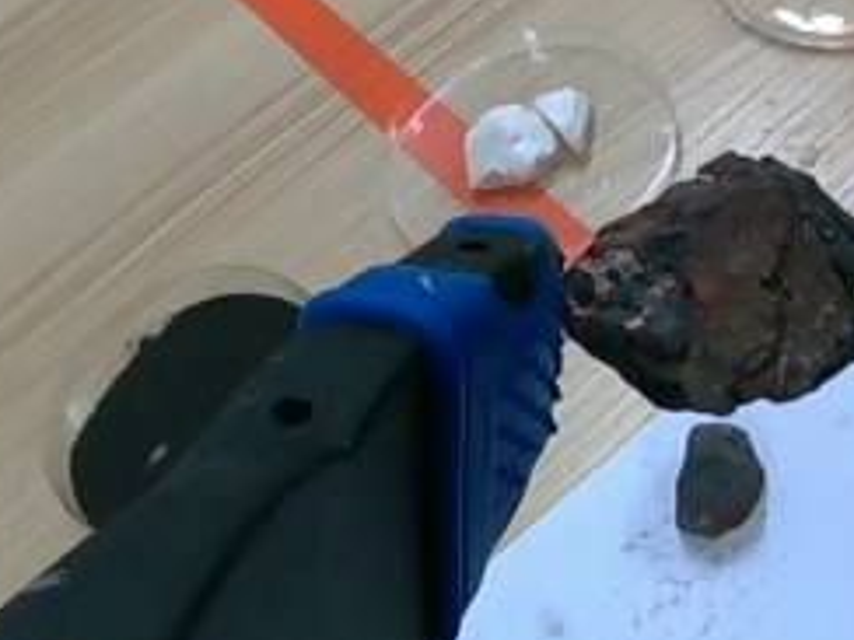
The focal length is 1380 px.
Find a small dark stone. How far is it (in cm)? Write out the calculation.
Location: (715, 480)
Edges: (677, 480), (764, 480)
Size in pixels = 764 − 677 = 87 px
Real size ≈ 2.2 cm
Distance = focal length × real size ÷ size in pixels = 1380 × 2.2 ÷ 87 = 34.9 cm
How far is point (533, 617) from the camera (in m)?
0.34
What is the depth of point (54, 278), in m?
0.45
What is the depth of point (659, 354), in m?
0.14
